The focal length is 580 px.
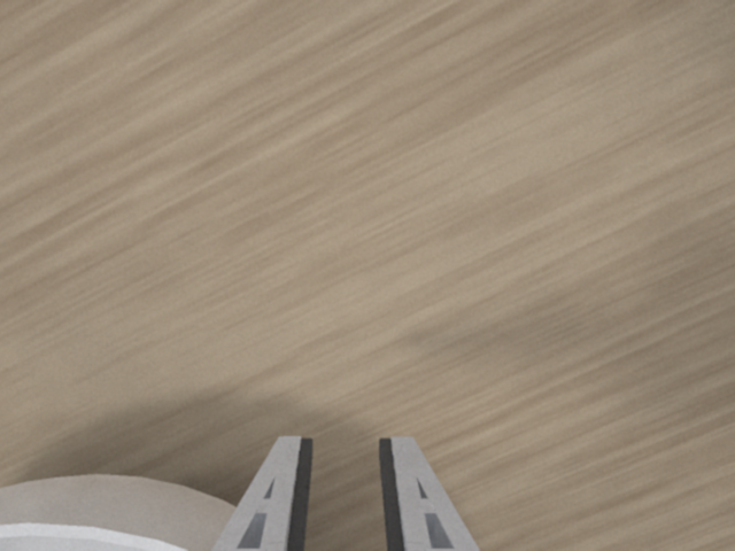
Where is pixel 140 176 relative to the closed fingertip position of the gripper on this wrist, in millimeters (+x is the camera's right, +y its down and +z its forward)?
(-52, -58, 27)

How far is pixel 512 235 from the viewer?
15.0cm

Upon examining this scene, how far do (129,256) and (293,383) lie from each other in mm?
55

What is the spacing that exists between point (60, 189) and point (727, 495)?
0.206 m

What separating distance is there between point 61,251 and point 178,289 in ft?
0.101

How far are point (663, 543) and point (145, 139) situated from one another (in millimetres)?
190

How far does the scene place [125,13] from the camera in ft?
0.427

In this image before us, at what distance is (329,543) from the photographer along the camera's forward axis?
0.178 m

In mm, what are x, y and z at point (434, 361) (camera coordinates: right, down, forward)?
(18, 23, 160)

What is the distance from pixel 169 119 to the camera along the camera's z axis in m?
0.138

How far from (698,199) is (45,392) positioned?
0.592ft

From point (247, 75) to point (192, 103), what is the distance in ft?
0.049

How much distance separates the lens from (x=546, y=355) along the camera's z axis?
16.1 centimetres

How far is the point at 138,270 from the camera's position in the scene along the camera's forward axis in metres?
0.149

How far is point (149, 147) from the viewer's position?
13.9cm

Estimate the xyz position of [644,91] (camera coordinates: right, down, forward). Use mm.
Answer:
(66, -44, 140)

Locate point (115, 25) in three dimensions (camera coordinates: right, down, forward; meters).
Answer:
(-0.057, -0.057, 0.131)

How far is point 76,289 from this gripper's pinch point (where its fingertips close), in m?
0.086

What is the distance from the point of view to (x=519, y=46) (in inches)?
5.34

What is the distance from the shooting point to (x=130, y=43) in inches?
5.20
